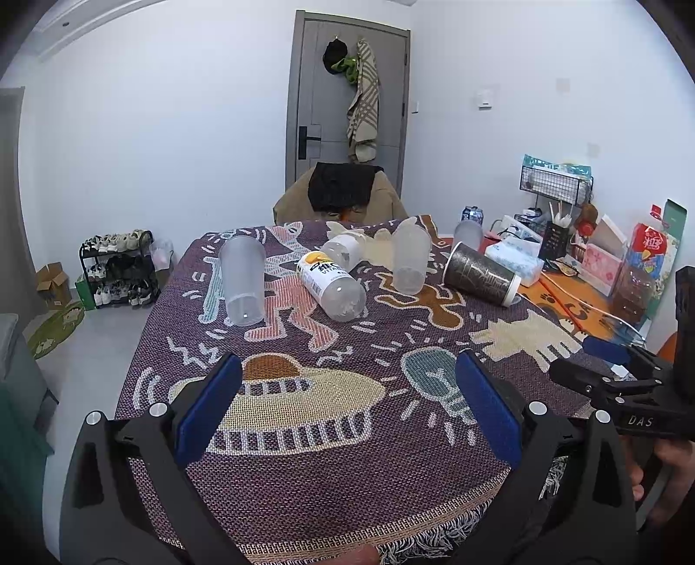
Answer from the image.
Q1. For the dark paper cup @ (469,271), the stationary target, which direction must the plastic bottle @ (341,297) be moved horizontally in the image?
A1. Right

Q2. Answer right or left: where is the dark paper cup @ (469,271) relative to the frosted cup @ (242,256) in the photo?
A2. Right

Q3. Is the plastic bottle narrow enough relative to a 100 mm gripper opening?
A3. Yes

